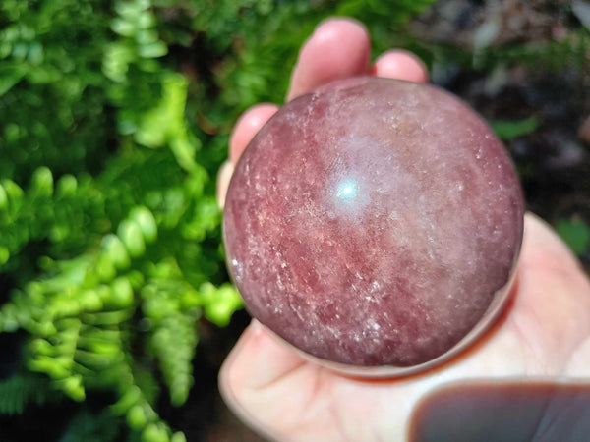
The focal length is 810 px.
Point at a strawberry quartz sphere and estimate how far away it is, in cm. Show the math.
Location: (374, 225)
Endpoints: (226, 231), (521, 219)
Apparent size = sqrt((521 - 226)^2 + (231 - 219)^2) = 295 px
Real size ≈ 7.2 cm
Depth = focal length * real size / apparent size = 810 * 7.2 / 295 = 19.8 cm
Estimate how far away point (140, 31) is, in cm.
26.4
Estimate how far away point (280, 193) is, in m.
0.201
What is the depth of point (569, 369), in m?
0.237
